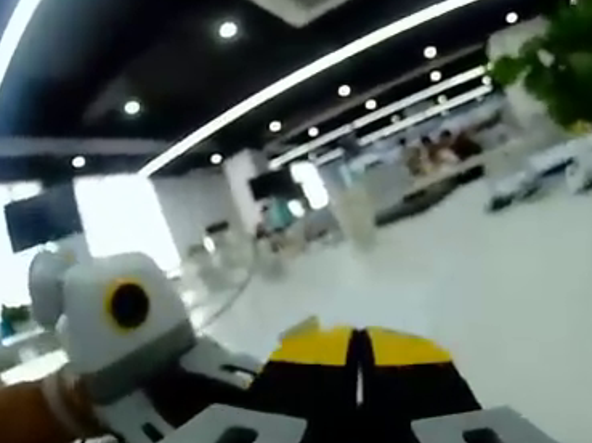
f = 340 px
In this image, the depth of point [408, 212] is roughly 940 millimetres.
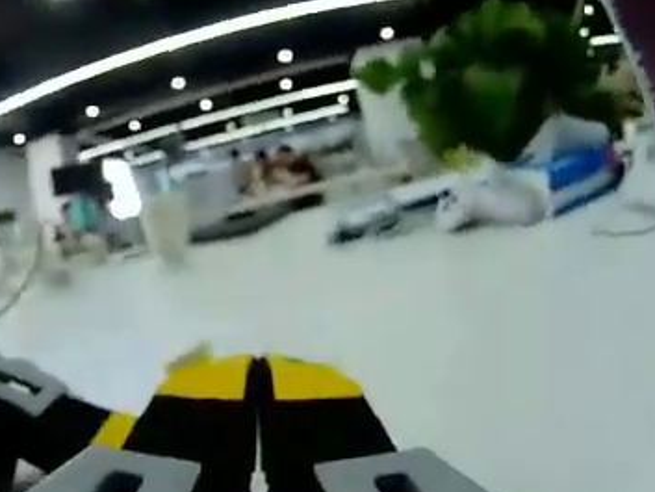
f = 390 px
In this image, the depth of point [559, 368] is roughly 165 millimetres.
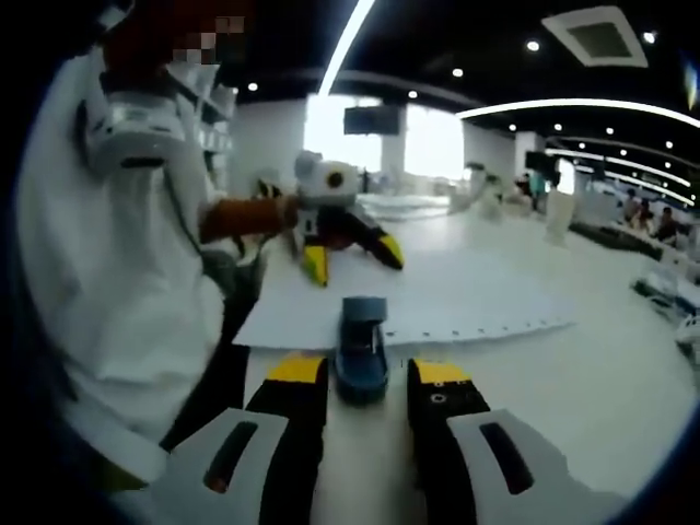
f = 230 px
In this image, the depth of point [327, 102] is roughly 3880 millimetres.
